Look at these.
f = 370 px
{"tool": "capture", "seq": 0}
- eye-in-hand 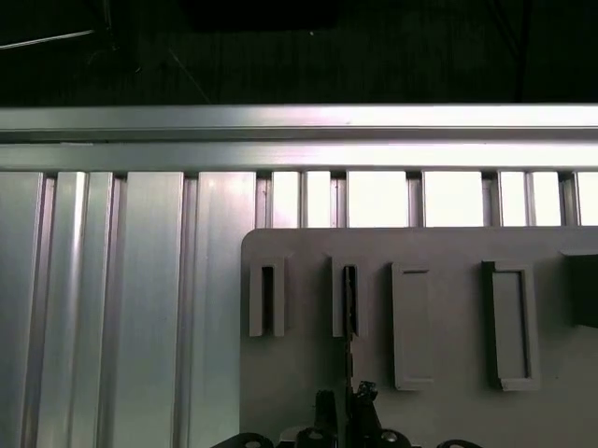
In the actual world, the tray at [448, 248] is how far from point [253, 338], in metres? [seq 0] 0.107 metres
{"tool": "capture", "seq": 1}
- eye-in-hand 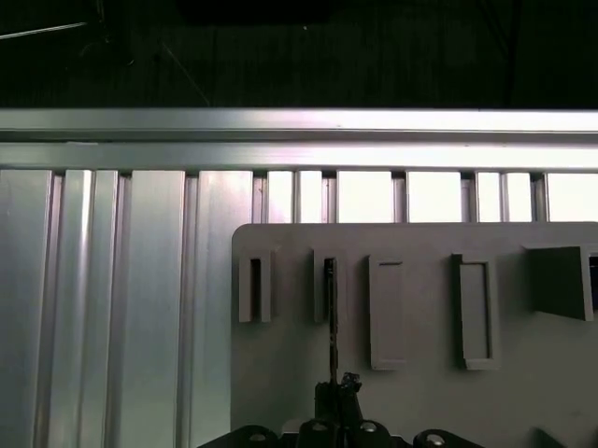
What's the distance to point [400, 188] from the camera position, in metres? 0.213 metres
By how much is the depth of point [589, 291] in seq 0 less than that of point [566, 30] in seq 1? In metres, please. 0.868 metres
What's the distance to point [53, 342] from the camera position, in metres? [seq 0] 0.189 metres
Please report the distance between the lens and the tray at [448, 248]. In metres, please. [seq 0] 0.185 metres
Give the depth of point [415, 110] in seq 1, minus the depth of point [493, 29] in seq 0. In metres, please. -0.804 metres
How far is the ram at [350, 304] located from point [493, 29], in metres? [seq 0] 1.159 metres
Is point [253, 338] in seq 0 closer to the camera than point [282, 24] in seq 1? yes
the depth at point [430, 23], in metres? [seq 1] 1.036 metres
